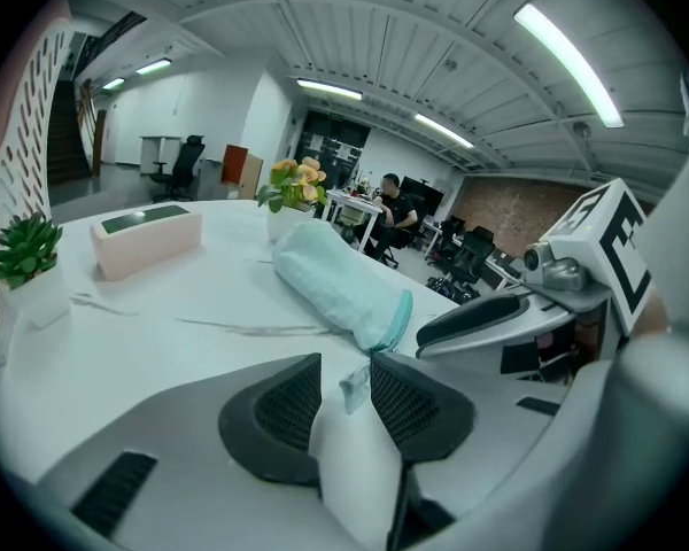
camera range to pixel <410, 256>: 345cm.
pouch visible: Yes.
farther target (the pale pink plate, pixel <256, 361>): No pale pink plate visible.
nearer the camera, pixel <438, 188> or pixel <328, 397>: Pixel <328, 397>.
